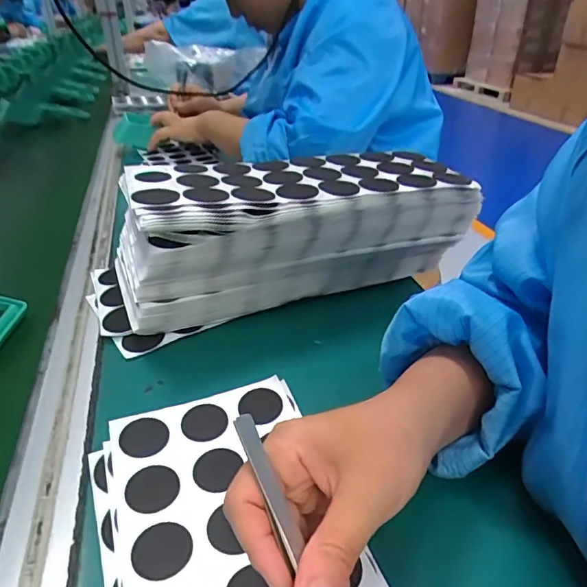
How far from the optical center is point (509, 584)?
0.773ft

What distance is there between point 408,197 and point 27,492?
34.8cm

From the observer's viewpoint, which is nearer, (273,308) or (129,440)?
(129,440)

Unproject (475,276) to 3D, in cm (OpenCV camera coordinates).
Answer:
(13.5, -1.3, 35.4)

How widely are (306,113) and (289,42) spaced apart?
194 mm

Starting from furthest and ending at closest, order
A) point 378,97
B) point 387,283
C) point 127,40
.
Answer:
point 127,40, point 378,97, point 387,283

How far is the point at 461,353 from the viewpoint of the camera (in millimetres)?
271

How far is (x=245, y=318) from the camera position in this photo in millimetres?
420

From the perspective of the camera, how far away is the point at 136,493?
265 millimetres

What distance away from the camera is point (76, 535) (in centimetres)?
25.4

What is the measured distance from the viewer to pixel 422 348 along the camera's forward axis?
298 millimetres

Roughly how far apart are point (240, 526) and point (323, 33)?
2.270ft

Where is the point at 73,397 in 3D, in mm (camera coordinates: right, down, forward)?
(-156, 74, 340)

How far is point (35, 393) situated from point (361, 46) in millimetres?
616

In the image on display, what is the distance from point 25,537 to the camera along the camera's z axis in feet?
0.831

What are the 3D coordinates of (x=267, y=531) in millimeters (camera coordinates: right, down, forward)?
(-11, 98, 197)

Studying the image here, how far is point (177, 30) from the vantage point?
5.454 feet

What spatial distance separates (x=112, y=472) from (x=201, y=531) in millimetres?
68

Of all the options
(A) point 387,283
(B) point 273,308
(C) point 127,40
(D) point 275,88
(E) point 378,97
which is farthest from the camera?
(C) point 127,40

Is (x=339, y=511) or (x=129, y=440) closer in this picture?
(x=339, y=511)

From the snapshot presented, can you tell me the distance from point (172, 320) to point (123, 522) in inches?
6.59

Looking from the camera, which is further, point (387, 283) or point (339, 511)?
point (387, 283)

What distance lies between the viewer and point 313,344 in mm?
395
